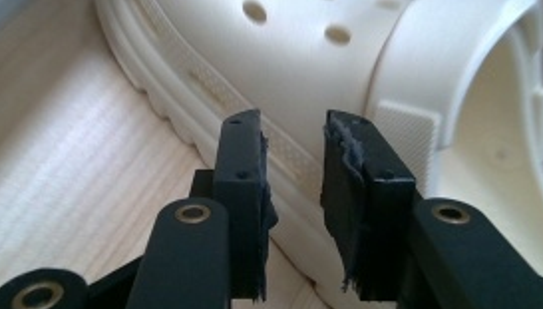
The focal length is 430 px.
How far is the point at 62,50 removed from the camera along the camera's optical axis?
175mm

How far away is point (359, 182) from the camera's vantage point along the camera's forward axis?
0.253 ft

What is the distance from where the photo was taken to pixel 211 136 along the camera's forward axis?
0.544 ft

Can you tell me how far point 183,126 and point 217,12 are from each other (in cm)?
5.8

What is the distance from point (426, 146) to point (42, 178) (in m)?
0.133

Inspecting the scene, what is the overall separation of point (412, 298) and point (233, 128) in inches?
1.79

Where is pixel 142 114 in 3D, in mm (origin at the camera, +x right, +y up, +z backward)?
(-55, 17, -180)

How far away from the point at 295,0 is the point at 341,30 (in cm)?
1.8

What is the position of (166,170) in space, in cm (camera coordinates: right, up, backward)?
(-4.4, -0.6, -17.7)

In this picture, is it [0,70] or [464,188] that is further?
[464,188]

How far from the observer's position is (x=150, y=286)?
0.056 metres

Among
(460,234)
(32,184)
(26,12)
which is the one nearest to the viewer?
(460,234)

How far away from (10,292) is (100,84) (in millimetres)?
134

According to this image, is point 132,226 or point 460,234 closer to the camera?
point 460,234

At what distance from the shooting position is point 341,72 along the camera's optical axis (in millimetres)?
116

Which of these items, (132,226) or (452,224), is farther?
(132,226)

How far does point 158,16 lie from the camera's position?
14.4cm

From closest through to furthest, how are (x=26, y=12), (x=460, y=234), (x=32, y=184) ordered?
(x=460, y=234)
(x=32, y=184)
(x=26, y=12)

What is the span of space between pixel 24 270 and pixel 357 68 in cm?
12.8

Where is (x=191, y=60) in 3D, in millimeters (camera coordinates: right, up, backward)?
(-27, 31, -142)

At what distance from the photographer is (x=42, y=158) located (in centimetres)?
15.9

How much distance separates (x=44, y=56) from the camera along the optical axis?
172 millimetres

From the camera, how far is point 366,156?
79 millimetres
